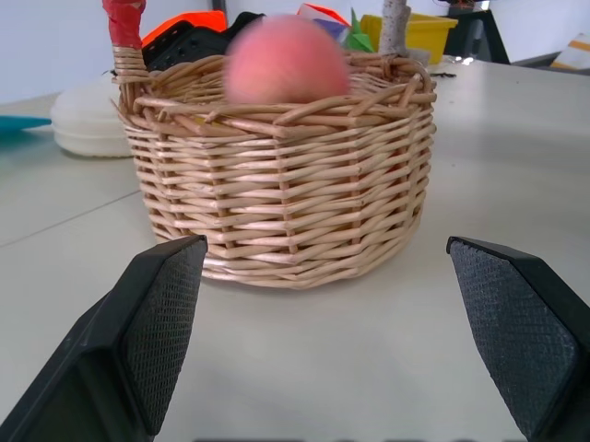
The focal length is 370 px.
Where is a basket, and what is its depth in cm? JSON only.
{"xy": [301, 193], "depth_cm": 18.2}
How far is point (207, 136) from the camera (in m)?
0.171
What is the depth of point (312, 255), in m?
0.197
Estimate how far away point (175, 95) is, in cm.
27.3
